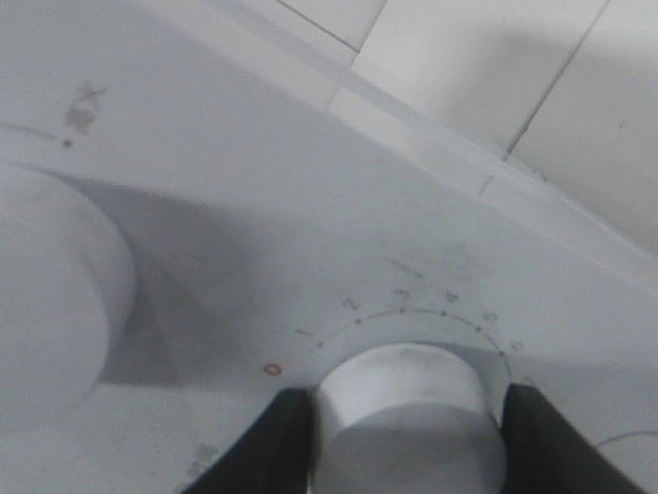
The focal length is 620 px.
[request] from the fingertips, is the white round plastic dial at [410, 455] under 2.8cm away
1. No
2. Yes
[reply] 2.
